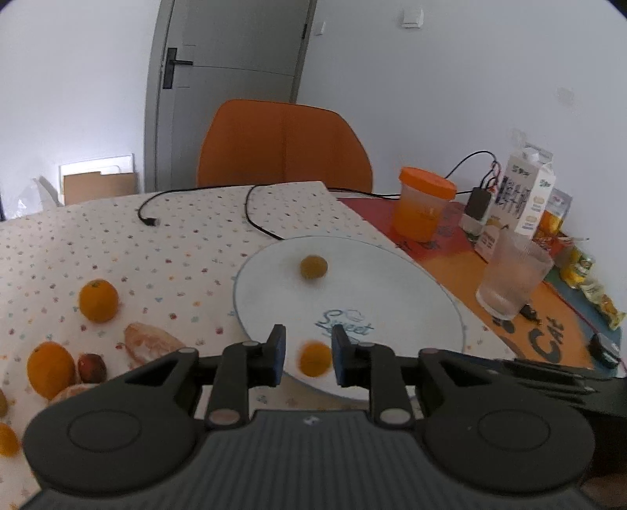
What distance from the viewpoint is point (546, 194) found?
372 mm

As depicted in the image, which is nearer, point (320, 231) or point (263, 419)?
point (263, 419)

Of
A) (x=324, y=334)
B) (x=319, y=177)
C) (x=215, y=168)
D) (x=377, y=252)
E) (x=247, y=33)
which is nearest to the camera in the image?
(x=324, y=334)

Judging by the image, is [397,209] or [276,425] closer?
[276,425]

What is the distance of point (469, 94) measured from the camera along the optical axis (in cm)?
71.5

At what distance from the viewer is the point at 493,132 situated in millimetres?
686

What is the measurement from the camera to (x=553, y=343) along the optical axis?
294 millimetres

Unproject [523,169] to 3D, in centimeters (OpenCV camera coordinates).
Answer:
(35.4, -15.4, 37.3)

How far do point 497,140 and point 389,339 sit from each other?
2.537ft

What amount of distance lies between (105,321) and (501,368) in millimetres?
312

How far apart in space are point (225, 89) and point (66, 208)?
4.382ft

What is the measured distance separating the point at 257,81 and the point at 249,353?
1717 mm

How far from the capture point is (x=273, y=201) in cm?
47.2

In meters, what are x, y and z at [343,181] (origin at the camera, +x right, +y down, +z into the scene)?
(0.088, -0.221, 0.773)

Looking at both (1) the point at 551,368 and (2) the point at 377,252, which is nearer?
(1) the point at 551,368

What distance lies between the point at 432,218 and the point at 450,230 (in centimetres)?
14.4

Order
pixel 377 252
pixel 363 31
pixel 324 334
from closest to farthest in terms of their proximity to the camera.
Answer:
pixel 324 334 → pixel 377 252 → pixel 363 31

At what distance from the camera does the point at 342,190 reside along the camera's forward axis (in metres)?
0.628

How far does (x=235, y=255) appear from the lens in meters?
0.329

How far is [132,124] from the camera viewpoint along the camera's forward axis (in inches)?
48.07

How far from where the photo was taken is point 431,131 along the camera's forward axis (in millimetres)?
883

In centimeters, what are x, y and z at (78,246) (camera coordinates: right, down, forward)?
(-29.2, -1.9, 27.9)

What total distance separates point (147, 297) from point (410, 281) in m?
0.270
